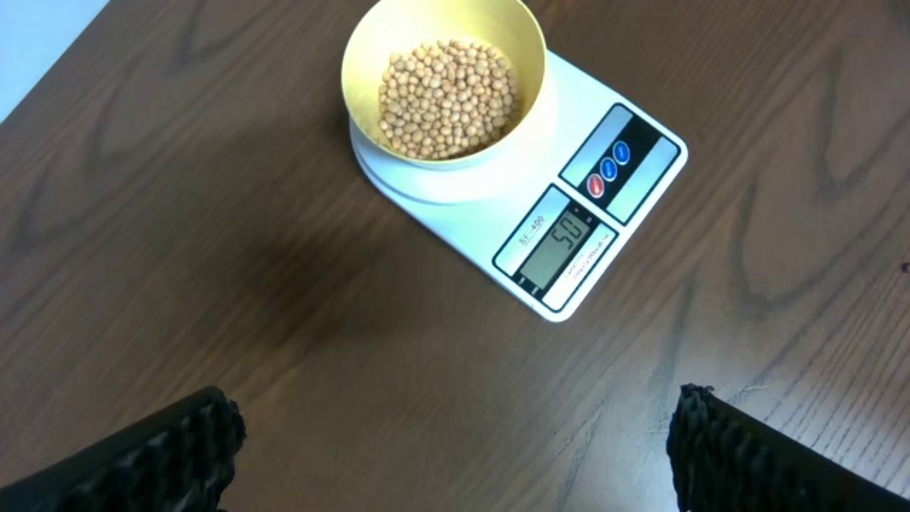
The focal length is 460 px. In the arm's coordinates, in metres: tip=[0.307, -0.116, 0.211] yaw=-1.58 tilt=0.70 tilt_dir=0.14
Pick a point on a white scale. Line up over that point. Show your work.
White scale: pixel (542, 211)
Going straight down, the gripper lands at: (497, 385)
Offset right in the picture ~ 0.033 m
Offset up in the picture ~ 0.110 m
Picture right, in the arm's axes = (cos(yaw), sin(yaw)) = (cos(-1.58), sin(-1.58)) = (-0.009, -1.000)
Picture up, in the arm's axes = (-sin(yaw), cos(yaw)) = (1.000, -0.009)
Move = offset right * picture right + offset up * picture up = 0.033 * (-0.009, -1.000) + 0.110 * (1.000, -0.009) = (0.110, -0.034) m
New position = tip + move = (0.307, -0.116) + (0.110, -0.034) = (0.417, -0.150) m
Length of the move = sqrt(0.110**2 + (-0.034)**2) = 0.115 m
Lined up before the move (within 0.02 m)? 0.115 >= 0.02, so no
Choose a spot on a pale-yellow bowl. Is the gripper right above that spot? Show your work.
Pale-yellow bowl: pixel (403, 23)
Going straight down, the gripper lands at: (497, 385)
Offset right in the picture ~ -0.052 m
Offset up in the picture ~ 0.222 m
Picture right, in the arm's axes = (cos(yaw), sin(yaw)) = (cos(-1.58), sin(-1.58)) = (-0.009, -1.000)
Picture up, in the arm's axes = (-sin(yaw), cos(yaw)) = (1.000, -0.009)
Move = offset right * picture right + offset up * picture up = -0.052 * (-0.009, -1.000) + 0.222 * (1.000, -0.009) = (0.222, 0.050) m
New position = tip + move = (0.307, -0.116) + (0.222, 0.050) = (0.529, -0.066) m
Length of the move = sqrt(0.222**2 + 0.050**2) = 0.228 m
Lined up (within 0.02 m)? 0.228 >= 0.02, so no
